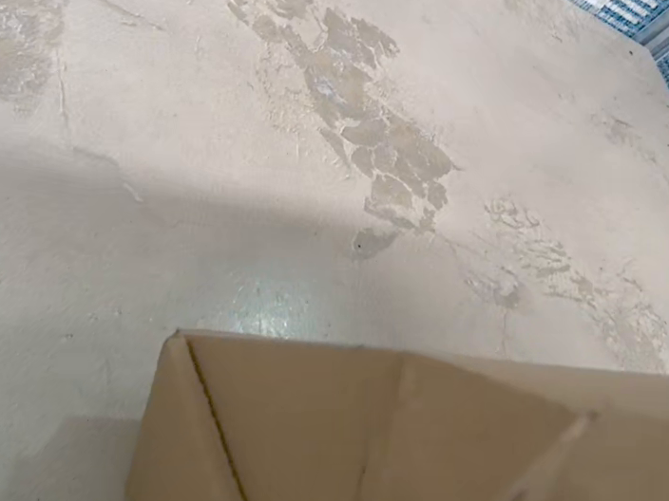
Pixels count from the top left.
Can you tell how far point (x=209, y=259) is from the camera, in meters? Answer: 0.257 meters
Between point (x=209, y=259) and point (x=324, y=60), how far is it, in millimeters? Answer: 154 millimeters
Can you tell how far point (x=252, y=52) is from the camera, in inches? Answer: 12.8 inches
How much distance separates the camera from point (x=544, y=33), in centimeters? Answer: 58.1 centimeters
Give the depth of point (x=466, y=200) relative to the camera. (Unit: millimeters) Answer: 381 millimeters
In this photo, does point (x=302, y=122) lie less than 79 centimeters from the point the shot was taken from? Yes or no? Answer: yes
